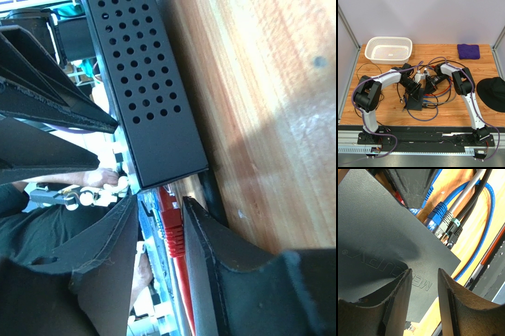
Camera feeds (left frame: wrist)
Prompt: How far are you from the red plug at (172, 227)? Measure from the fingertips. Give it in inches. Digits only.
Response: 0.6

